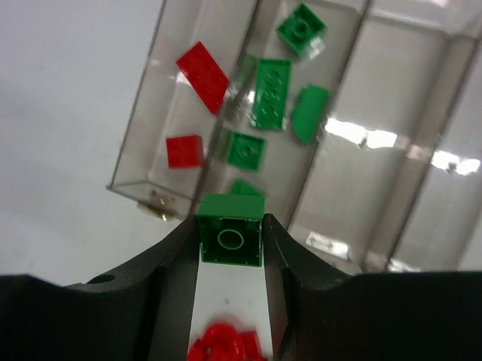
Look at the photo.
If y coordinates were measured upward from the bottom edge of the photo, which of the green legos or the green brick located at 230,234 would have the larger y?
the green legos

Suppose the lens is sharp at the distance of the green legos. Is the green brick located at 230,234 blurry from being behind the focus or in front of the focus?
in front of the focus

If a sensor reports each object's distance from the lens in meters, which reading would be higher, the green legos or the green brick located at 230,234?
the green legos

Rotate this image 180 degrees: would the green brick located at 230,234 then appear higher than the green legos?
yes

